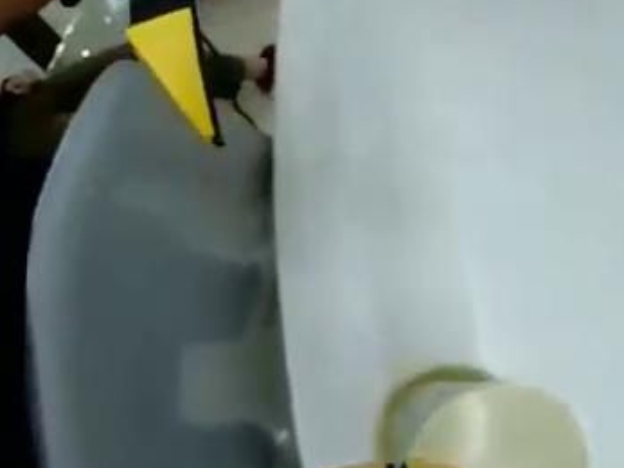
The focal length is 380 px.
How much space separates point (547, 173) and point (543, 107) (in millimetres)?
74

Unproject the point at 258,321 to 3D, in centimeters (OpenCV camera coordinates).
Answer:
(-4.5, 7.0, 30.6)

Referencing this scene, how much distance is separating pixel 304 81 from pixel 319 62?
0.096 ft

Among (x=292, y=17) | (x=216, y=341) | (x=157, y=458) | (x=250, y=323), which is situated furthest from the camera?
(x=292, y=17)

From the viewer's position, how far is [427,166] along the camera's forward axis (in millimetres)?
296

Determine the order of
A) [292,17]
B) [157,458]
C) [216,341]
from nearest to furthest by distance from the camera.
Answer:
[157,458], [216,341], [292,17]

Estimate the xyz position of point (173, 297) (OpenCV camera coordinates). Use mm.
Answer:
(-100, 42, 258)

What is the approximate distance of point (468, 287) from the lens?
25.6cm

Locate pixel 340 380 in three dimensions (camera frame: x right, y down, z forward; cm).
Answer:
(1.8, 10.4, 25.7)

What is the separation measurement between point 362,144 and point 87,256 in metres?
0.229

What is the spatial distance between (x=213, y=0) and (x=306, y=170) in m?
2.019

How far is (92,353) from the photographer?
0.661ft

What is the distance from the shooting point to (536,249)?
252 millimetres

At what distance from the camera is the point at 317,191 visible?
1.024 ft

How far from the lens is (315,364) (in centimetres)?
26.6

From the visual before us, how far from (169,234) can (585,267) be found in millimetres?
312

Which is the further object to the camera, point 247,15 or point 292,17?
point 247,15

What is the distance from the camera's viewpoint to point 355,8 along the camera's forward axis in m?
0.388

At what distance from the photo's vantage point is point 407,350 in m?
0.253

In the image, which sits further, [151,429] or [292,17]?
[292,17]

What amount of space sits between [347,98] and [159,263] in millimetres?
216

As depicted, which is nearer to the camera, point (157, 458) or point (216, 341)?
point (157, 458)

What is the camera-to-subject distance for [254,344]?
296mm
